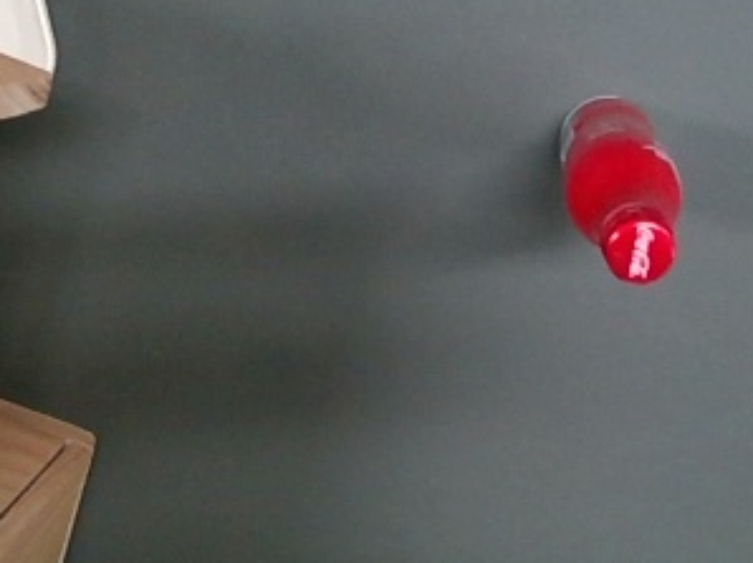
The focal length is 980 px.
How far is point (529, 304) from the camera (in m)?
0.585
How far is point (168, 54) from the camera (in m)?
0.547
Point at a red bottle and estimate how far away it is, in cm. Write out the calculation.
Location: (622, 183)
Opposite edges: (572, 215), (673, 164)
Apparent size = √((673 - 572)² + (215 - 164)²) = 113 px
True size ≈ 5.1 cm
Distance from the camera = focal length · true size / apparent size = 980 · 5.1 / 113 = 44.2 cm
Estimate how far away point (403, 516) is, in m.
0.641
